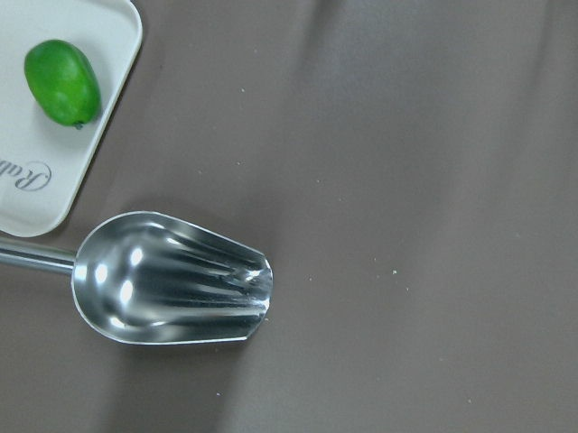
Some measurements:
Q1. How do the point at [90, 291] and the point at [425, 192] compare, which is closer to the camera? Reply in plain English.
A1. Weighing the point at [90, 291] against the point at [425, 192] for camera distance, the nearer is the point at [90, 291].

Q2. How long would a straight line from the point at [526, 363] to the steel scoop at [171, 279] be? Reply in plain English.
A2. A straight line from the point at [526, 363] to the steel scoop at [171, 279] would be 301 mm long.

Q3. Checking: how far is the steel scoop at [171, 279] from my camera right now? Reply in plain English.
A3. The camera is separated from the steel scoop at [171, 279] by 334 mm.

